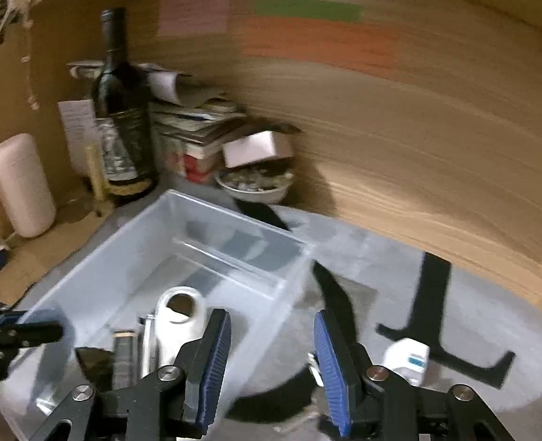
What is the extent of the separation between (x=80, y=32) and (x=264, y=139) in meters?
0.382

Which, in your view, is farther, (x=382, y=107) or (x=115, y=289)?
(x=382, y=107)

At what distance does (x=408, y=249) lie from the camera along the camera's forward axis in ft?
1.139

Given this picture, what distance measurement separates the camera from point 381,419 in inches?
2.23

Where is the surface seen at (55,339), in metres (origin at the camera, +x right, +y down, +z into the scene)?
(-0.171, 0.089, 0.168)

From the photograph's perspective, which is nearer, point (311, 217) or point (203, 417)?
point (203, 417)

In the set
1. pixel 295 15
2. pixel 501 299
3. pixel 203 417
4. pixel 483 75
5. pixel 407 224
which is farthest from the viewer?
pixel 407 224

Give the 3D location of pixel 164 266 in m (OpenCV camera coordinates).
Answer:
(-0.118, 0.050, 0.306)

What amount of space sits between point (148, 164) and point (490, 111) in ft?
1.435

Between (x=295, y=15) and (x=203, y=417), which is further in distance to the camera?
(x=295, y=15)

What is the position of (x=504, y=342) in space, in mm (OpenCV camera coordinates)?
(268, 131, 230)

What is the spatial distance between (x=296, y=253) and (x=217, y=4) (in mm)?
383

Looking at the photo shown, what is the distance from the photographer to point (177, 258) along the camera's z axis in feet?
1.039

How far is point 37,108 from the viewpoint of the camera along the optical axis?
1.070ft

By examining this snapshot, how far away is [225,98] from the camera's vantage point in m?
0.427

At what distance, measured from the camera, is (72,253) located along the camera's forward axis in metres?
0.322

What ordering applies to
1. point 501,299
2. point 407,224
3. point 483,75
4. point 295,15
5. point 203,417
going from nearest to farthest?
point 203,417
point 483,75
point 501,299
point 295,15
point 407,224

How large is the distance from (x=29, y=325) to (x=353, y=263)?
0.330 meters

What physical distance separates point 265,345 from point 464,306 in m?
0.235

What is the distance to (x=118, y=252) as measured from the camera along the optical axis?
9.54 inches

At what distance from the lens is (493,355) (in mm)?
222

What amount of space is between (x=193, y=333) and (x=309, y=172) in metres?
0.297

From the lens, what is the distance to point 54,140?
37.8 cm
